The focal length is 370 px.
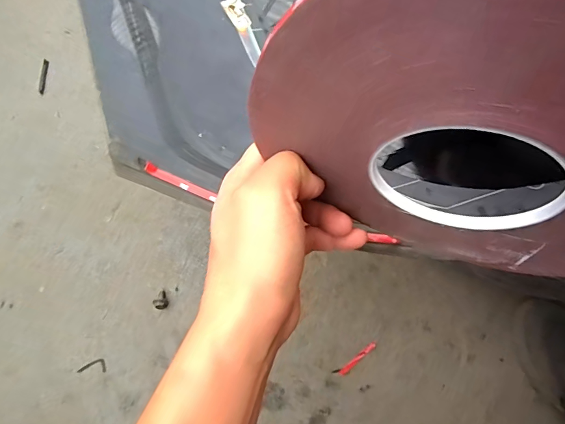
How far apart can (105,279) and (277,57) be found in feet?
1.535

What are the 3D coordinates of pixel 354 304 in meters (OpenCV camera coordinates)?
(0.097, 0.125, 0.501)

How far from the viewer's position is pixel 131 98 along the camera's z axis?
271 mm

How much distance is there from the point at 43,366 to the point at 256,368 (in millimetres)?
448

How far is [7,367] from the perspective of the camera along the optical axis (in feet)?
1.567

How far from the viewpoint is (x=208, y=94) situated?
0.953 feet

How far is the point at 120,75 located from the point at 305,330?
36.7 cm

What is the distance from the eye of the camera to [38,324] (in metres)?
0.493

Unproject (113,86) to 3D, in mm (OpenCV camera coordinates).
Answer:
(-123, -91, 271)

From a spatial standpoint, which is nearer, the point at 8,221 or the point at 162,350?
the point at 162,350

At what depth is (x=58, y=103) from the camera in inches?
22.72

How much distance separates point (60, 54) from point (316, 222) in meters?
0.584

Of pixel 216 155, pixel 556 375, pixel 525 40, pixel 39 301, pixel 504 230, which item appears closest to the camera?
pixel 525 40

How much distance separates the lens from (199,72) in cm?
29.8

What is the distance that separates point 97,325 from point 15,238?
177 millimetres

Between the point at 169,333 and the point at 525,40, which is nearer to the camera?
the point at 525,40

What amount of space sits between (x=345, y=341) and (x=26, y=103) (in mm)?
595

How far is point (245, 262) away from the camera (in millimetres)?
168

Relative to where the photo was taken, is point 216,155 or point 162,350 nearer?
point 216,155

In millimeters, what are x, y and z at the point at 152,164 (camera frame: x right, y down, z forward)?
(-89, -32, 255)

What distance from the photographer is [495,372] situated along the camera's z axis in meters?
0.476

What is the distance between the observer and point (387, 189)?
194 mm

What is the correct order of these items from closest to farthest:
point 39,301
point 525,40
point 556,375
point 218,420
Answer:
point 525,40 < point 218,420 < point 556,375 < point 39,301
